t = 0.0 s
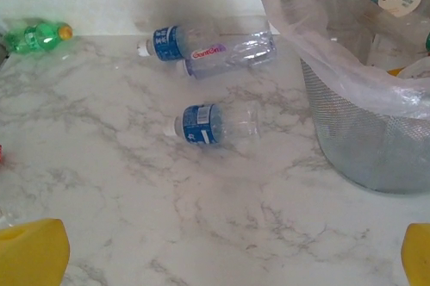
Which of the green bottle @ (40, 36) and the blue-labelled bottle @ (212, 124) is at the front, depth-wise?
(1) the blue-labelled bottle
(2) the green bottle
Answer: (1) the blue-labelled bottle
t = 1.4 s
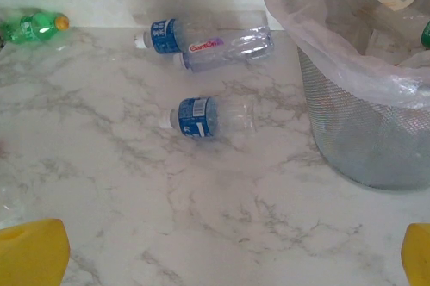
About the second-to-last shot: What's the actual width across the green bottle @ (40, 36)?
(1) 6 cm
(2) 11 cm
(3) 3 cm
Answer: (1) 6 cm
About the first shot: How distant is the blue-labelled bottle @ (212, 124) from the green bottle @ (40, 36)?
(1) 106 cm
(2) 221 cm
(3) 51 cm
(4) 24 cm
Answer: (3) 51 cm
